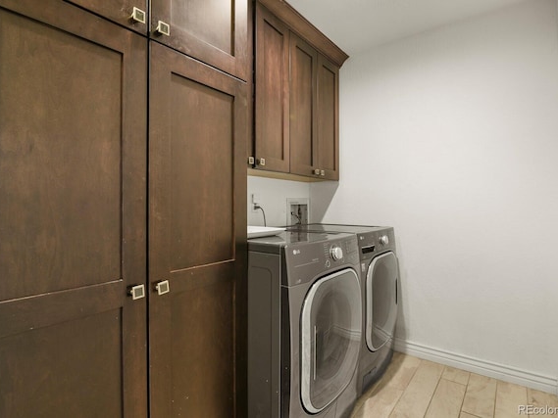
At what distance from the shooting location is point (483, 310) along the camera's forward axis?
2194 mm

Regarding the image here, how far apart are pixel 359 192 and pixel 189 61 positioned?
188cm

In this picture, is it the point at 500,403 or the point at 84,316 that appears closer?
the point at 84,316

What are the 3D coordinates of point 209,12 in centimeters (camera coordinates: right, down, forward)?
(-29, -80, 124)

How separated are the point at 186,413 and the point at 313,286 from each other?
0.70 meters

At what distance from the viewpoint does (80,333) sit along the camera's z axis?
889 millimetres

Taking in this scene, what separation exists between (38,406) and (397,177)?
8.06 feet

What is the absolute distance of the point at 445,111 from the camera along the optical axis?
230 centimetres

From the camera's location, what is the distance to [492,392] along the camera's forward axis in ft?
6.50

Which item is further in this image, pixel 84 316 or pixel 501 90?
pixel 501 90

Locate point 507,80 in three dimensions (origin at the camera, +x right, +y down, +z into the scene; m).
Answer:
(1.50, -0.85, 2.09)

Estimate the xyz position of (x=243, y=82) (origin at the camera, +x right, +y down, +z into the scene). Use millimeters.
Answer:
(-165, -584, 1417)

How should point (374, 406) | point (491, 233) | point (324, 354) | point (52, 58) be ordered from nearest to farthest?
point (52, 58)
point (324, 354)
point (374, 406)
point (491, 233)

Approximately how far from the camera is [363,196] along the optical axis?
267 cm

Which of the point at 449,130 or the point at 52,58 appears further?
the point at 449,130

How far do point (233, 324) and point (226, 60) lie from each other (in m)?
1.15

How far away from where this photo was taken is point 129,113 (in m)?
0.99

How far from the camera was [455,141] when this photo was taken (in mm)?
2263

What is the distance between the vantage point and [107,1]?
3.06 feet

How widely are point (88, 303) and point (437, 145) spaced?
2378mm

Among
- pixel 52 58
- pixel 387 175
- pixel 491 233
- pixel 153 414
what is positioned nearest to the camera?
pixel 52 58

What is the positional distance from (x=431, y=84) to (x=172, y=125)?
206 cm

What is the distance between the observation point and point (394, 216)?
99.4 inches
